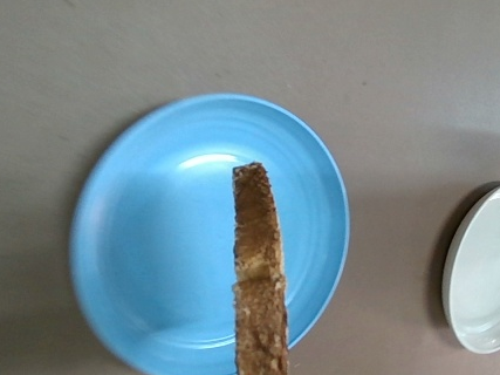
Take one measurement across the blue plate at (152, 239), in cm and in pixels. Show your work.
Actual size ~ 20.0 cm
Edge pixels: (81, 305), (336, 167)
Size in the image = sqrt((336 - 81)**2 + (305 - 167)**2) = 290 px
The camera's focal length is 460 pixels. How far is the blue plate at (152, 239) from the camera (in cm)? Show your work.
Depth = focal length * actual size / size in the image = 460 * 20.0 / 290 = 31.7 cm
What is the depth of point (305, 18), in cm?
33.3
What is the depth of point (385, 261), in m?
0.434
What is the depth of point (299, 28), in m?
0.331
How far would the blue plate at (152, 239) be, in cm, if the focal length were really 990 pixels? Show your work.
Depth = focal length * actual size / size in the image = 990 * 20.0 / 290 = 68.3 cm
